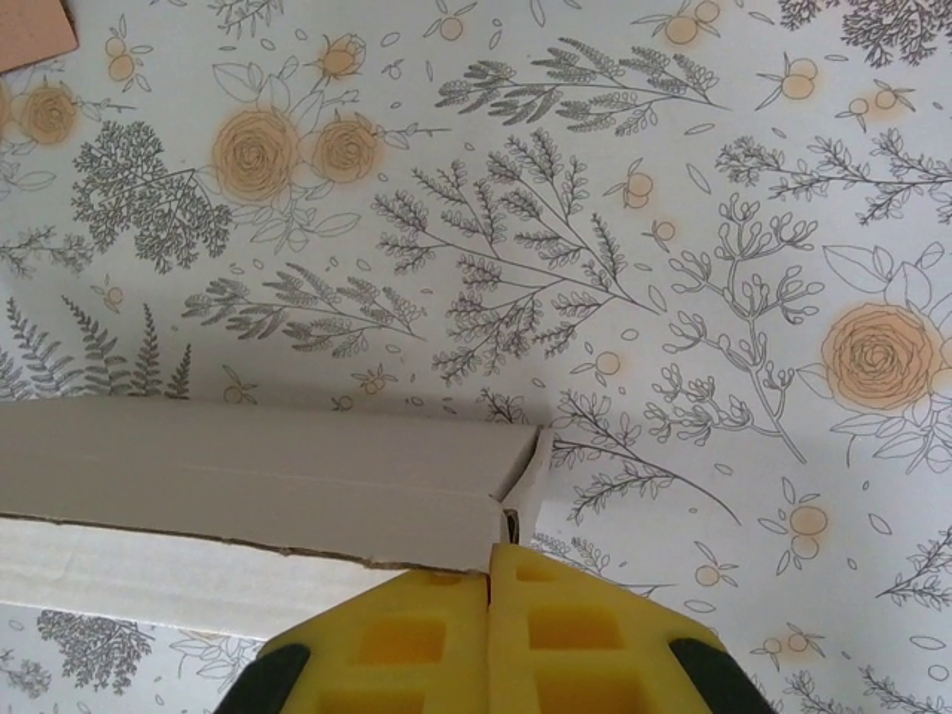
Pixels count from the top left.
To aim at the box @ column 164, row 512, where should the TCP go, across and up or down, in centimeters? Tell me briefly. Translate 5.7 centimeters left and 0.3 centimeters up.
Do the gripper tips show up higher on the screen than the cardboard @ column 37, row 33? No.
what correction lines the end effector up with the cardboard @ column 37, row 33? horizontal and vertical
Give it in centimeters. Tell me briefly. Move 19.9 centimeters left and 9.4 centimeters up.
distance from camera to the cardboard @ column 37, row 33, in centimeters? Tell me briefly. The cardboard @ column 37, row 33 sits about 26.0 centimeters away.
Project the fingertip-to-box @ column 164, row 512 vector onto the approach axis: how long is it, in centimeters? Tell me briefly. Estimated 1.2 centimeters.
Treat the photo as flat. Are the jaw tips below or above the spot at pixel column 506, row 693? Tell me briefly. In the photo, the jaw tips are above the spot at pixel column 506, row 693.
